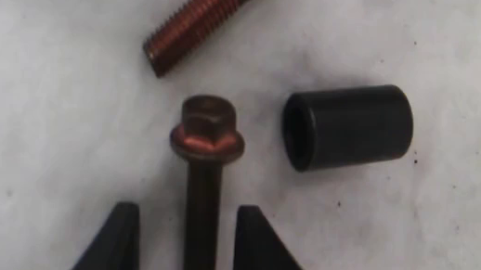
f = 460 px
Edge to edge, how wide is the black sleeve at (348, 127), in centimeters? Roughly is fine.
~2 cm
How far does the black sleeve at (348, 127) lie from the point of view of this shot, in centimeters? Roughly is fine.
~11 cm
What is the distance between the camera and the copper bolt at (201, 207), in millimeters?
~109 mm
